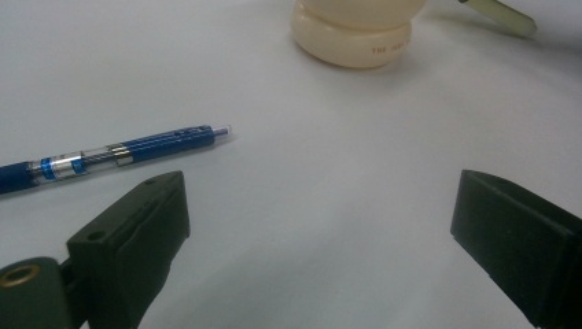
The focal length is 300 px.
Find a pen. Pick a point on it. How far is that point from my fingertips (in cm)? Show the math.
Where the fingertips would meet: at (316, 184), depth ≈ 11.4 cm
Pen: at (22, 174), depth ≈ 13.7 cm
Forward = object depth − fingertip depth = 13.7 − 11.4 = 2.3 cm
Right of the fingertips ≈ -13.4 cm
Down from the fingertips ≈ -0.3 cm
Distance = √(forward² + right² + down²) = √(2.3² + (-13.4)² + (-0.3)²) = 13.6 cm
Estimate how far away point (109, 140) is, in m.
0.17
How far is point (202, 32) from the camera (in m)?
0.26
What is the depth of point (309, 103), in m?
0.21
